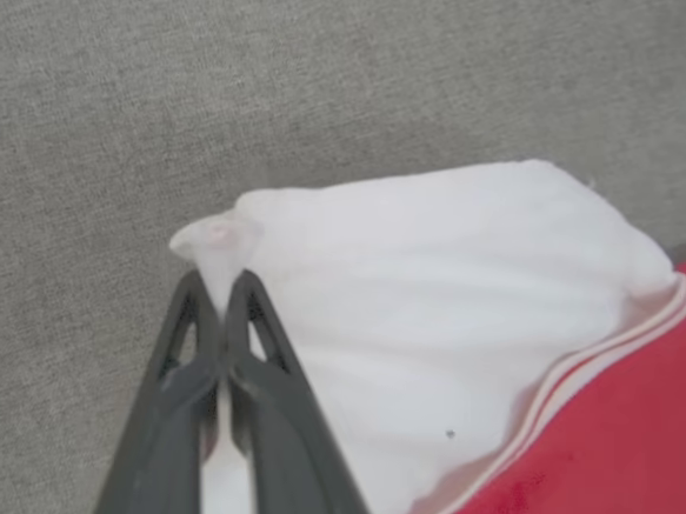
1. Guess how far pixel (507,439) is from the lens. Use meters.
0.201
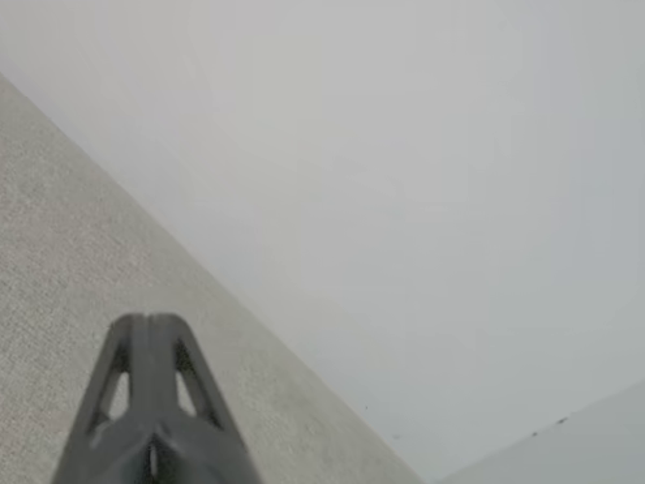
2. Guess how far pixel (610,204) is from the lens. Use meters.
0.754
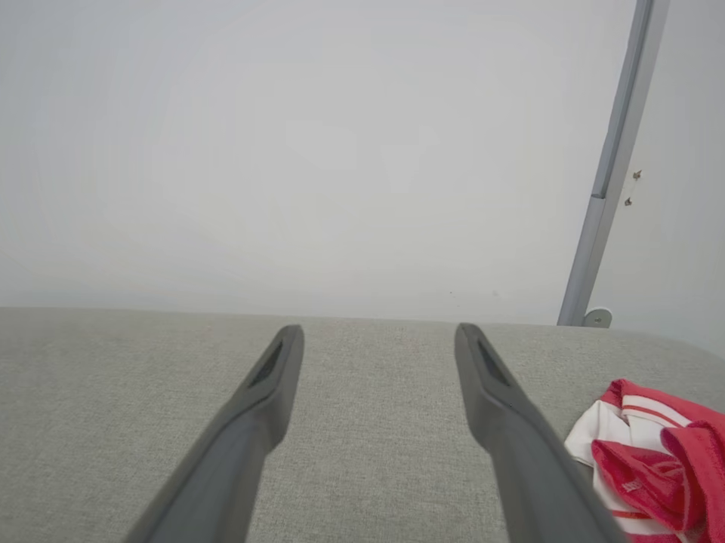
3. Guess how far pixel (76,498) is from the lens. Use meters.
0.244
